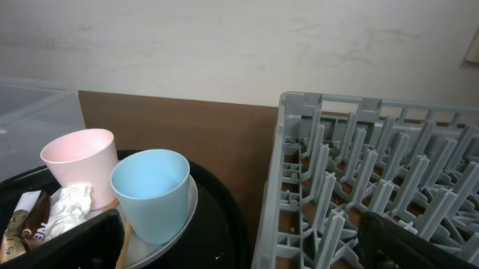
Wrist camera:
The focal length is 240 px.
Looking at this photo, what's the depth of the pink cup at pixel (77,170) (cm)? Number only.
26.4
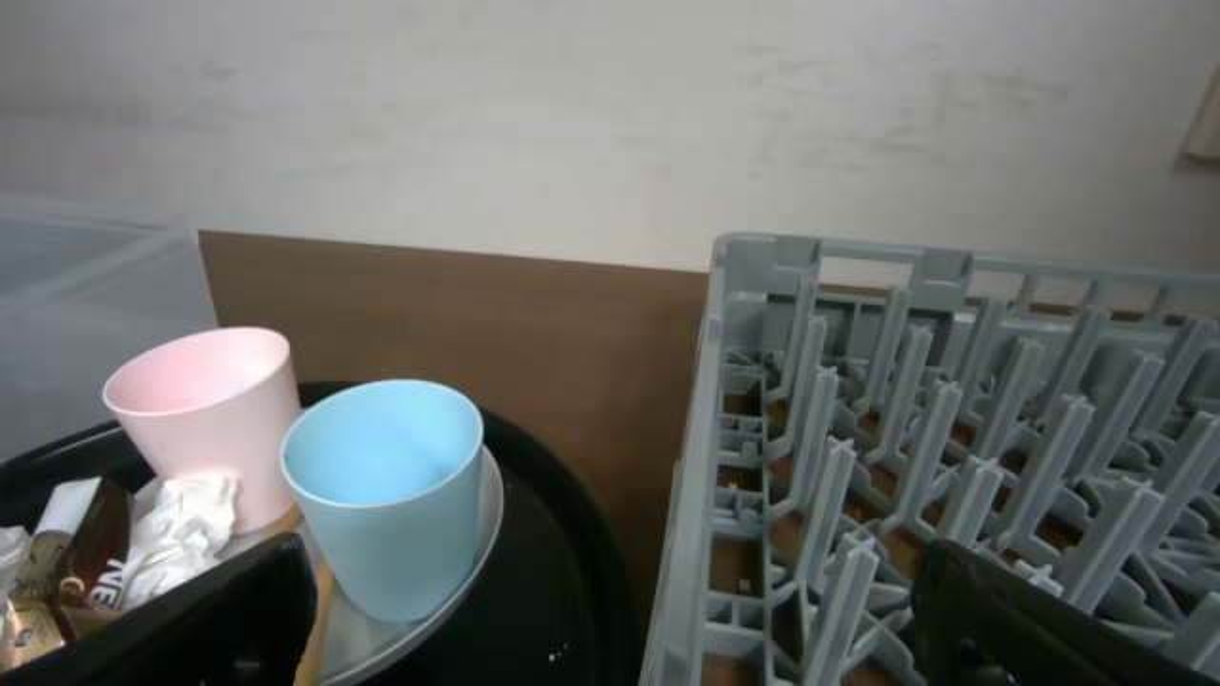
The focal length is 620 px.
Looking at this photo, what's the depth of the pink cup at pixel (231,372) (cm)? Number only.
31.7
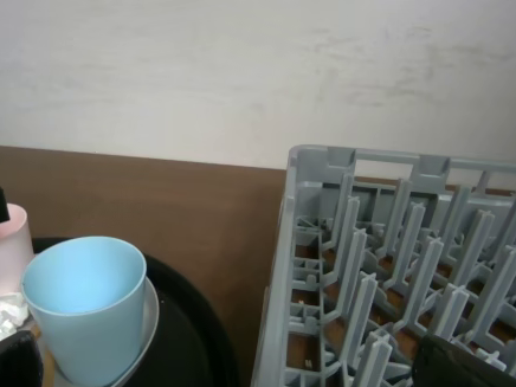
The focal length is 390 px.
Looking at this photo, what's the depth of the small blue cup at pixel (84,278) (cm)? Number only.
27.8
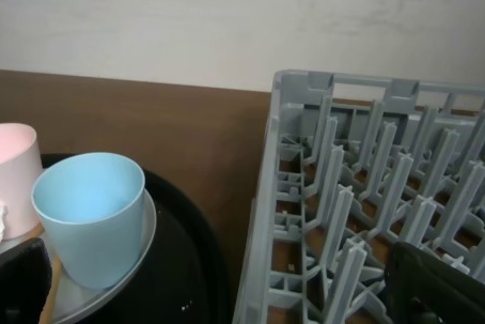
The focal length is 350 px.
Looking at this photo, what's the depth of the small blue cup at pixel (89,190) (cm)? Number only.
27.8
